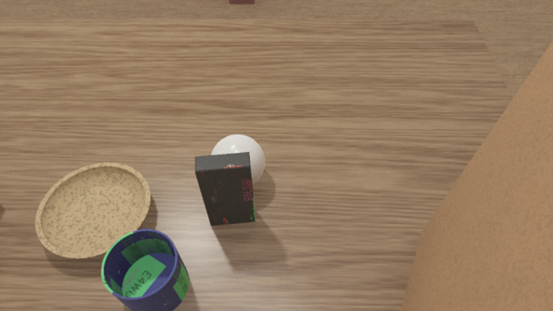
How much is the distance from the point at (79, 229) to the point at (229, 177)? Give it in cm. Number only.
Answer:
15
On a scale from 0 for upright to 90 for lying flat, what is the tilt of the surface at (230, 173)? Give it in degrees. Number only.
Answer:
0
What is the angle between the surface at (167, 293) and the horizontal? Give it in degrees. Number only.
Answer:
90
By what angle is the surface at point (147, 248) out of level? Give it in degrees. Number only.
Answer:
90
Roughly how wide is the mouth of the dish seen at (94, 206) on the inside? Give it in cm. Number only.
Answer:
9
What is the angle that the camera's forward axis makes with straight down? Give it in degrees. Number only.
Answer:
39
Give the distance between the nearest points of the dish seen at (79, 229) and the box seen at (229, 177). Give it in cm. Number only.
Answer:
5
